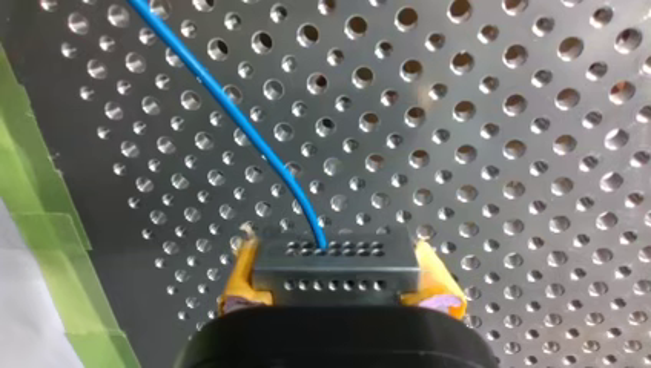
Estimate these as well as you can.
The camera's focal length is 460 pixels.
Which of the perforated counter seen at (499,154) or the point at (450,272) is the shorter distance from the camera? The perforated counter seen at (499,154).
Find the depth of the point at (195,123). 218 mm.
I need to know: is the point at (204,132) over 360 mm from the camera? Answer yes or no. No.
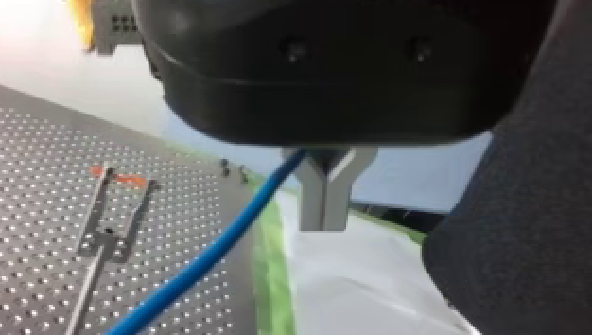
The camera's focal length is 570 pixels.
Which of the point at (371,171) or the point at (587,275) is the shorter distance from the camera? The point at (587,275).
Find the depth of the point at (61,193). 585 mm.
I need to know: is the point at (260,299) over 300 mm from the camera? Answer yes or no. Yes.
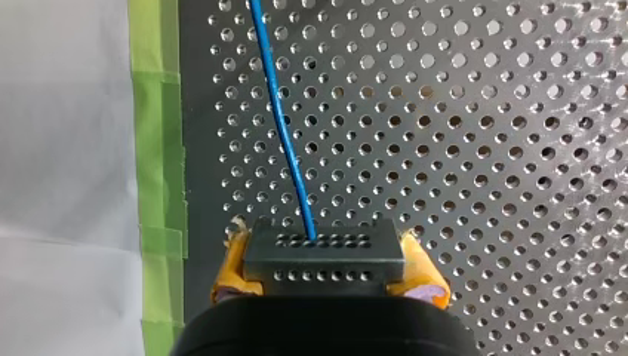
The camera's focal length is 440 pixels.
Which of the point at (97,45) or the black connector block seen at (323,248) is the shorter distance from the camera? The black connector block seen at (323,248).
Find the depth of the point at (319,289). 115 mm.
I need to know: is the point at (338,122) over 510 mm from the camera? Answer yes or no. No.
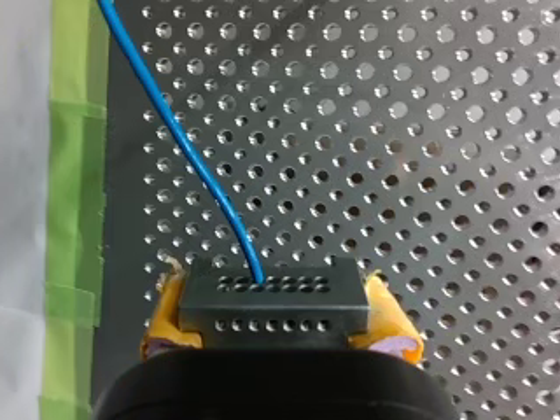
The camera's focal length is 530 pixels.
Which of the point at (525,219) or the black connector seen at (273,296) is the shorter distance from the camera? The black connector seen at (273,296).
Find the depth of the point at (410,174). 302 mm.
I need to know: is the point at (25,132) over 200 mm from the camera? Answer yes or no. Yes.
